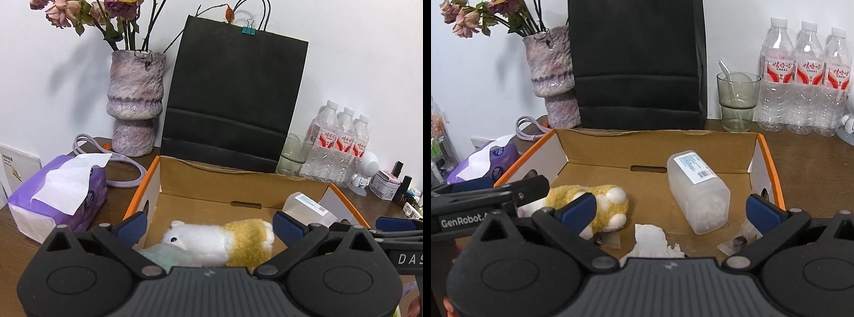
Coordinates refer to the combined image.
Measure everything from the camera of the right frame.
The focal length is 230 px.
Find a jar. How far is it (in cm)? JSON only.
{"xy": [697, 193], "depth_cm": 22.3}
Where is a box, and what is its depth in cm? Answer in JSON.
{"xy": [659, 141], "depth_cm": 32.5}
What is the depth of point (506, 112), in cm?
70.0
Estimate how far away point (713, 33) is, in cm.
41.9
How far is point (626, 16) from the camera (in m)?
0.342
